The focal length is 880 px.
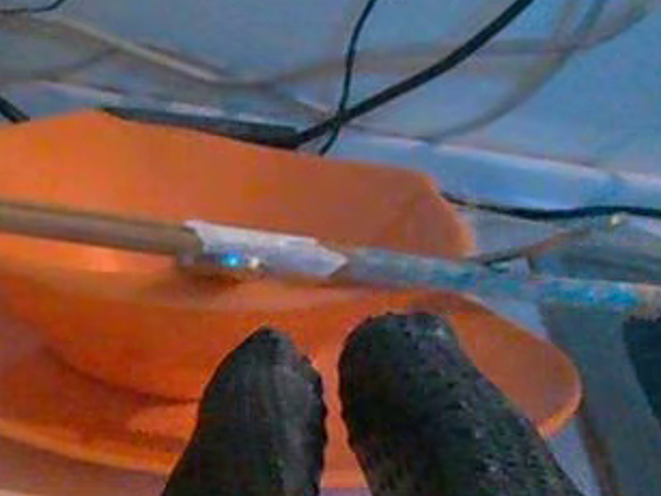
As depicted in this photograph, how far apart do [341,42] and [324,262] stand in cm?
34.9

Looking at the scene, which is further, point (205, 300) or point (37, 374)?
point (37, 374)

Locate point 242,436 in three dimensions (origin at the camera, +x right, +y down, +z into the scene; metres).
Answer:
(-0.008, 0.017, 0.078)

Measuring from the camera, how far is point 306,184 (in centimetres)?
35.7

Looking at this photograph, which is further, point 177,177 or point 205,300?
point 177,177

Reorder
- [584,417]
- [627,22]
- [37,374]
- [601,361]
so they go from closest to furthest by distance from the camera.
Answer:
[37,374], [584,417], [601,361], [627,22]

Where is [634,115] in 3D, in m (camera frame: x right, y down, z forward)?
(0.184, -0.080, 0.548)

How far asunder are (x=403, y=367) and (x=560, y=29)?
468mm

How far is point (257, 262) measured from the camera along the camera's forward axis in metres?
0.211

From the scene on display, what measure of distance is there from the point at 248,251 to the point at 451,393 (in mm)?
132

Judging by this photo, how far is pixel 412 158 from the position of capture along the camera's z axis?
56.3 cm

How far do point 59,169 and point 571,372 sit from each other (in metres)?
0.205

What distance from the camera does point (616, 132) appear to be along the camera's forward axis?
0.553 metres

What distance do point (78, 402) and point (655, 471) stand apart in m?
0.188

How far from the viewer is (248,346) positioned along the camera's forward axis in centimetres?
10.0

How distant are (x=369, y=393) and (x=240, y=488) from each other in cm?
2.6

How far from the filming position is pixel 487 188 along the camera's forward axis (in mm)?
560

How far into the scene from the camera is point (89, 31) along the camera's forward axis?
0.555m

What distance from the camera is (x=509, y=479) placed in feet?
0.228

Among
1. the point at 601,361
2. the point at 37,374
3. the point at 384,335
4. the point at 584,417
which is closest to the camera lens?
the point at 384,335

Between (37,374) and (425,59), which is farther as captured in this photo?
(425,59)

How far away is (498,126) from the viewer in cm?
56.0

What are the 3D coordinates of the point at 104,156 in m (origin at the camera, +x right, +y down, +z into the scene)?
(-0.091, -0.037, 0.350)
